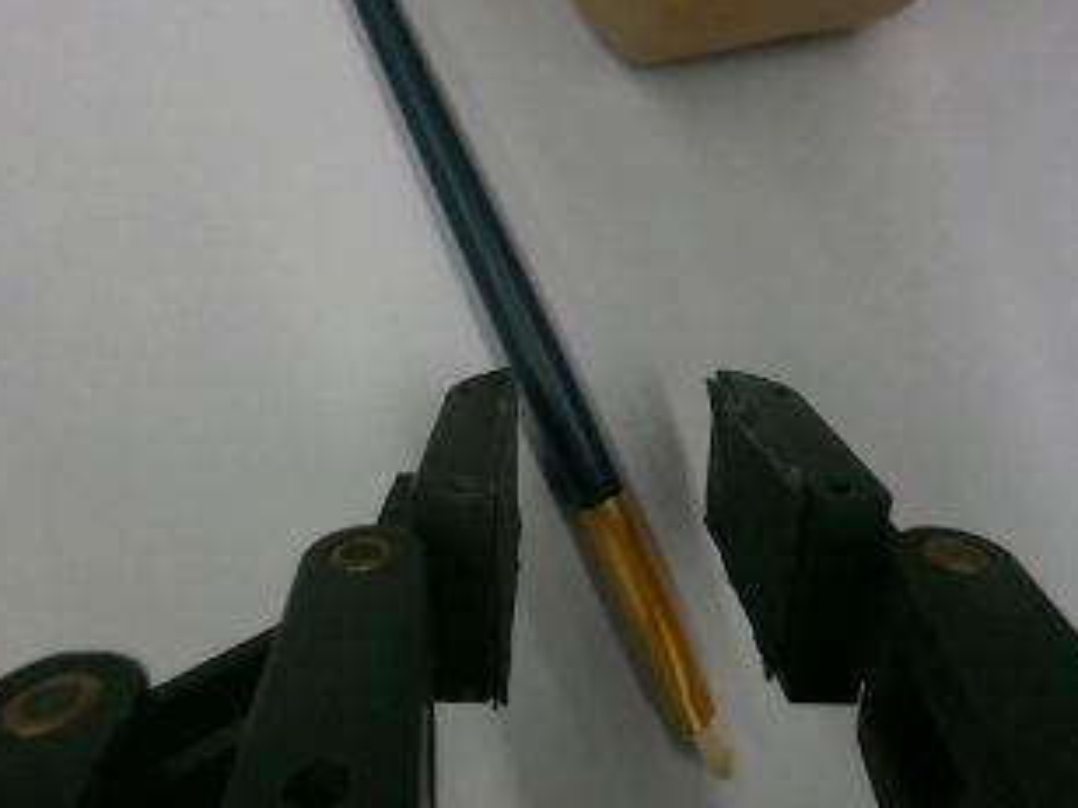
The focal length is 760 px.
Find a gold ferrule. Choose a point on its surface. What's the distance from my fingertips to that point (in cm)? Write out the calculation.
Where the fingertips would meet: at (611, 431), depth ≈ 11.2 cm
Gold ferrule: at (610, 519), depth ≈ 10.9 cm
Ahead = object depth - fingertip depth = 10.9 - 11.2 = -0.3 cm
Right of the fingertips ≈ 0.0 cm
Down from the fingertips ≈ 1.2 cm
Distance = sqrt(ahead^2 + right^2 + down^2) = sqrt((-0.3)^2 + 0.0^2 + 1.2^2) = 1.2 cm
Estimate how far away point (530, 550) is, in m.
0.115
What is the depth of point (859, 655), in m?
0.073
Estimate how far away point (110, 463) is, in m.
0.111
